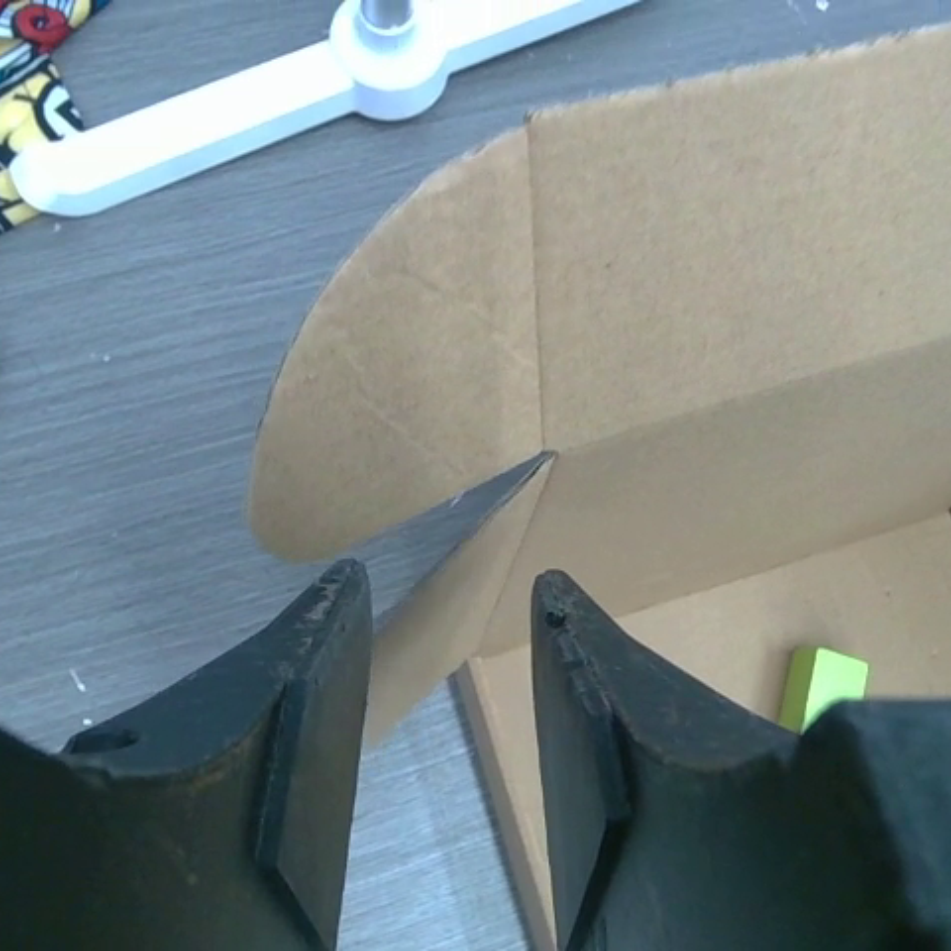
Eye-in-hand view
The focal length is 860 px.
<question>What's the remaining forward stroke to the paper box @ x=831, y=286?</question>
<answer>4 cm.</answer>
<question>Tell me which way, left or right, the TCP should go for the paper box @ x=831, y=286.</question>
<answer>Right.</answer>
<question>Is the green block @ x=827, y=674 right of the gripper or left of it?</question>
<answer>Right.</answer>
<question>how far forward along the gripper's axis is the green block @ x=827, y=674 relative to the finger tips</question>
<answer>9 cm.</answer>
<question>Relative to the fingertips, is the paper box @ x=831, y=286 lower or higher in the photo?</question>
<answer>Higher.</answer>
